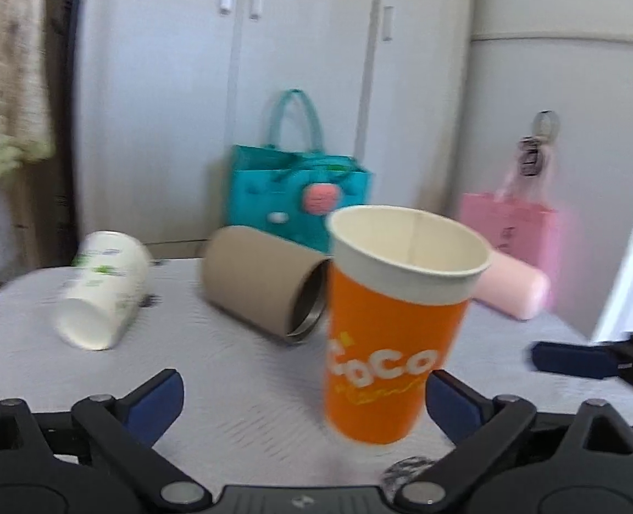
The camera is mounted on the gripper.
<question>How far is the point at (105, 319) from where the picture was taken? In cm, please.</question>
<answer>26 centimeters</answer>
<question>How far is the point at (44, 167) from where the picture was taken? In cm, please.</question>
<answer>91 centimeters</answer>
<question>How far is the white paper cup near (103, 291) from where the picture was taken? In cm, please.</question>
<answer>26 centimeters</answer>
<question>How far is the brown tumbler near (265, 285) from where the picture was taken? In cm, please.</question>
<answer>30 centimeters</answer>
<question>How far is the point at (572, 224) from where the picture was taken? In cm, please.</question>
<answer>81 centimeters</answer>
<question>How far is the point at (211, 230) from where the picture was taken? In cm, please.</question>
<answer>94 centimeters</answer>
